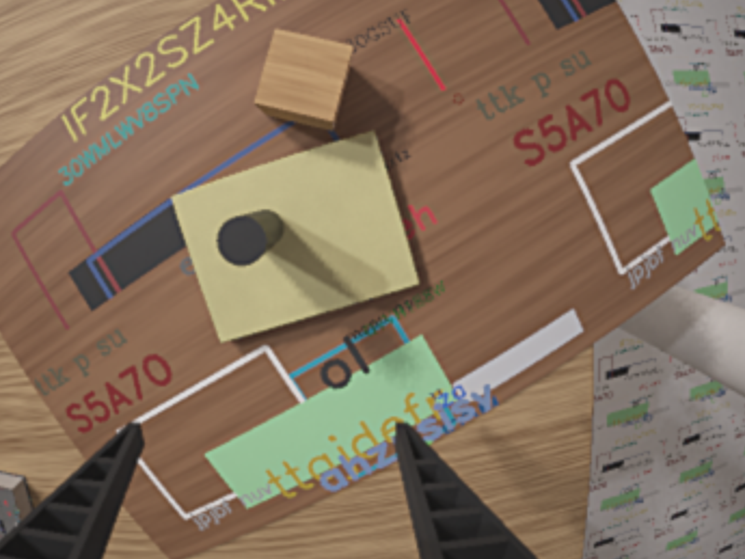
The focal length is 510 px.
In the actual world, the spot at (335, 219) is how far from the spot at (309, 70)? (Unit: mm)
72

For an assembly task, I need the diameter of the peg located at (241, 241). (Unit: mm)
18

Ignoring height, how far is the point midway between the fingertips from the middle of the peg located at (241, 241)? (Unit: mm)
40

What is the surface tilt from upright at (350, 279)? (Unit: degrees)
90

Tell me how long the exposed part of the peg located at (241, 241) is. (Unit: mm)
65

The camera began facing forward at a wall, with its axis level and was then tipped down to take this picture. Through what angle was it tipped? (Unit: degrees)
79

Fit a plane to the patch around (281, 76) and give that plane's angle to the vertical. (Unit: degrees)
90

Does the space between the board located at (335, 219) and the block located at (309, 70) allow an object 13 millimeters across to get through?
no

